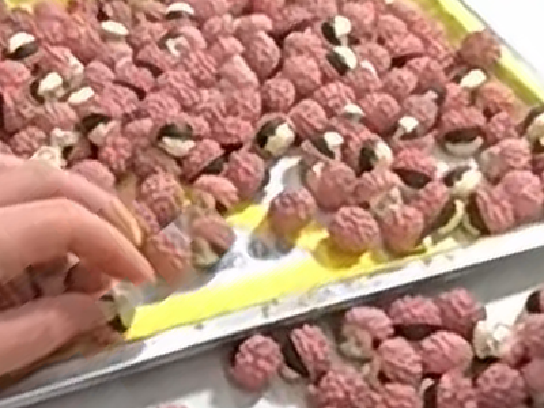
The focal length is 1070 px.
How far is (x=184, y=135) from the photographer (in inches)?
19.22

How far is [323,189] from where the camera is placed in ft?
1.588

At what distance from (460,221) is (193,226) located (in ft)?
0.390

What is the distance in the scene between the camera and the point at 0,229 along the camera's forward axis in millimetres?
365

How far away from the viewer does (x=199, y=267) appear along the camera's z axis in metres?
0.455

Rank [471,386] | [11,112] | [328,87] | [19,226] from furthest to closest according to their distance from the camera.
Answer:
1. [328,87]
2. [11,112]
3. [471,386]
4. [19,226]

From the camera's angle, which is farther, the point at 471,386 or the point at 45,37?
the point at 45,37

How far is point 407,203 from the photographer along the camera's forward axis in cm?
48.4

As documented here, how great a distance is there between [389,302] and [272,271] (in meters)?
0.050

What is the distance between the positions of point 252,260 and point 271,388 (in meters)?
0.066

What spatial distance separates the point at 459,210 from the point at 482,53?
0.099 meters

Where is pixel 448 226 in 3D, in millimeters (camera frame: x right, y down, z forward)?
(75, 10, 489)

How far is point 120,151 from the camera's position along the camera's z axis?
19.07 inches

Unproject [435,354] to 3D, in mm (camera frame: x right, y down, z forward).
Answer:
(61, 58, 426)

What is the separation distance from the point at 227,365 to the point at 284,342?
0.080 ft

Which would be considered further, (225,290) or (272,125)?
(272,125)

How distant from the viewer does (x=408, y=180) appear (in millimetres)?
497

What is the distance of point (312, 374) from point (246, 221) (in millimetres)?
91

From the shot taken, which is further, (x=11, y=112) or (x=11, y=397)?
(x=11, y=112)

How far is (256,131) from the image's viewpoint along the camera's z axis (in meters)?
0.506

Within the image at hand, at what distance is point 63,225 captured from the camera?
14.96 inches

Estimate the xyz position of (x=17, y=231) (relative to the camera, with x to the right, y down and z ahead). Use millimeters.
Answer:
(-90, 10, 370)

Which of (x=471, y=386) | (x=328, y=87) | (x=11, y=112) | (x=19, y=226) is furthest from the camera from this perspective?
(x=328, y=87)
